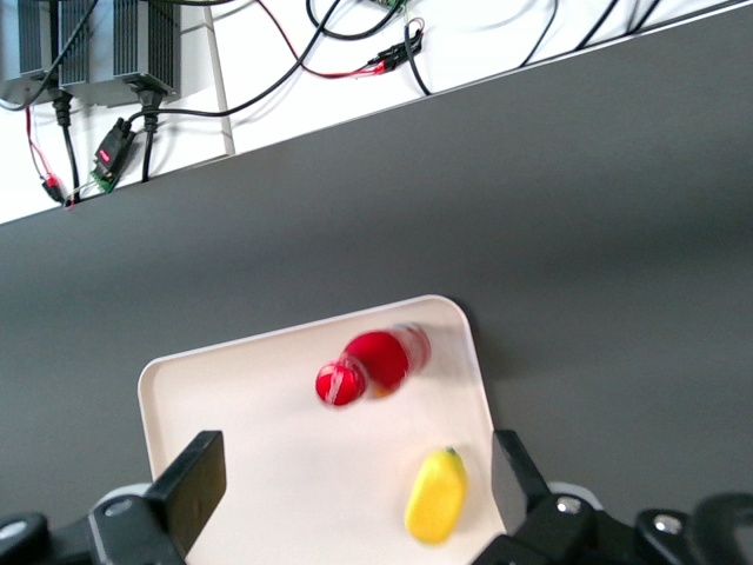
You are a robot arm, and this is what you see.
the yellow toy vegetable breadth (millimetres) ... 43
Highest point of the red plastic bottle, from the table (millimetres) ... 145
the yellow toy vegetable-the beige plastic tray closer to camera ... yellow toy vegetable
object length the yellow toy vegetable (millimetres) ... 82
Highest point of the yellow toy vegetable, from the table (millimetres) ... 44
